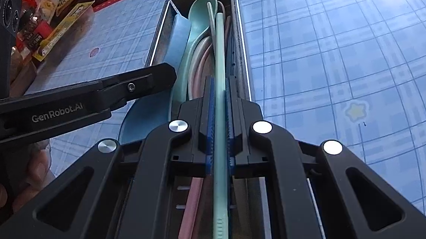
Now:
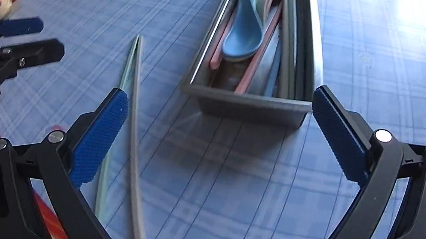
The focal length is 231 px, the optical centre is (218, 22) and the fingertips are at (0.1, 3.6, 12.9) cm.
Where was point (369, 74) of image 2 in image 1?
[365, 138]
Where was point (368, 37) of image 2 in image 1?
[351, 69]
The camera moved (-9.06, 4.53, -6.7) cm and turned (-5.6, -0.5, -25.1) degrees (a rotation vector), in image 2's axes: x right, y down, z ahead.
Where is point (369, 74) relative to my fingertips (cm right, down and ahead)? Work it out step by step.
Match in image 1: (365, 138)
Lens distortion: too large to triangulate
Estimated depth ≈ 18.7 cm
Right of the camera ≈ 14.9 cm
Down from the camera ≈ 5.1 cm
Offset = (right, down, depth) − fingertips = (14.9, 5.1, 18.7) − (0.1, 3.6, 12.9) = (14.8, 1.5, 5.8) cm
Between the fingers? no
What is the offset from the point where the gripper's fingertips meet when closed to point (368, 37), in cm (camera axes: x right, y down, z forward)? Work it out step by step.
Match in image 1: (351, 69)
Lens distortion: too large to triangulate
Estimated depth ≈ 22.4 cm
Right of the camera ≈ 17.2 cm
Down from the camera ≈ 1.7 cm
Offset = (right, down, depth) − fingertips = (17.2, 1.7, 22.4) − (0.1, 3.6, 12.9) = (17.1, -1.9, 9.5) cm
Between the fingers? no
